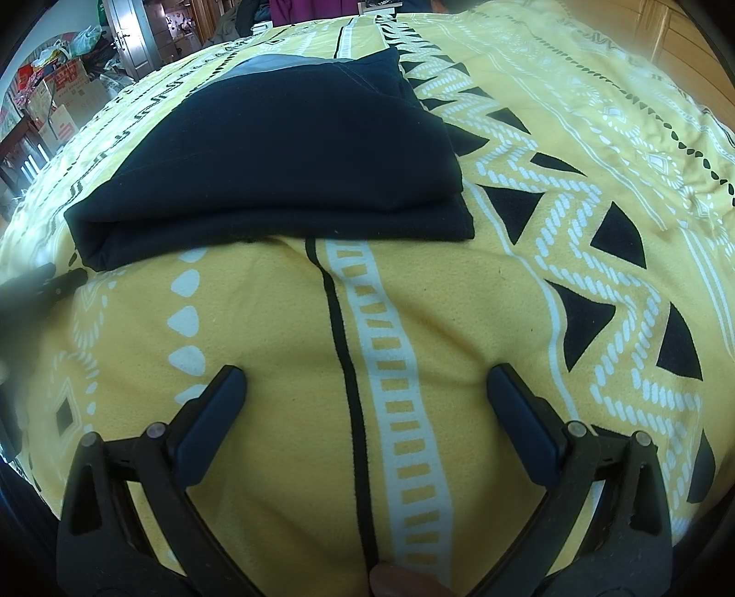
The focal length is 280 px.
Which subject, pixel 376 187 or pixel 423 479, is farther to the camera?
pixel 376 187

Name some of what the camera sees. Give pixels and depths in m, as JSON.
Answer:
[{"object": "folded garment", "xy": [285, 152], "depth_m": 0.132}, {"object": "blanket", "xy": [460, 299], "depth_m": 0.104}]

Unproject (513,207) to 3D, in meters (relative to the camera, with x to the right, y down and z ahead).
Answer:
(0.081, -0.046, 0.132)

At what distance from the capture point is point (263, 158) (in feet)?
0.428

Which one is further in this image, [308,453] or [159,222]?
[159,222]

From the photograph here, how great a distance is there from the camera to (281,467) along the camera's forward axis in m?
0.078

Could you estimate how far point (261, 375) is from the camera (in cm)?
9.6

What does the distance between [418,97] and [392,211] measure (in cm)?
18.8

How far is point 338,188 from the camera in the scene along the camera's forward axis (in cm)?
12.1

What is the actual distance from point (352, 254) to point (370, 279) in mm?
15

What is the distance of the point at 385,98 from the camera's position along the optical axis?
6.16 inches

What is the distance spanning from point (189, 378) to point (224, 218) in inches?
3.07

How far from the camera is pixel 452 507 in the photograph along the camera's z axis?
0.224ft

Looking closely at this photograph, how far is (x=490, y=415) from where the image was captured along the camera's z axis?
0.083m

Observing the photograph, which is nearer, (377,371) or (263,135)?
(377,371)

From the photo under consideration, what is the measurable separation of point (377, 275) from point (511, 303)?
0.055 m

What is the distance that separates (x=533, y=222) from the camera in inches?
4.87

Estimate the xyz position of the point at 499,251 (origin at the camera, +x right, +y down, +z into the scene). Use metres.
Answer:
(0.062, -0.019, 0.118)
